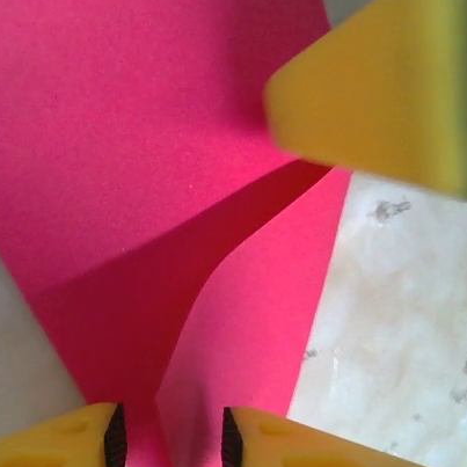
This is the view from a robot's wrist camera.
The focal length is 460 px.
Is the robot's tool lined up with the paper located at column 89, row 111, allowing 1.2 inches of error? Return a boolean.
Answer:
False
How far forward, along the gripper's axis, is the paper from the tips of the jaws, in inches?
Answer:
1.2
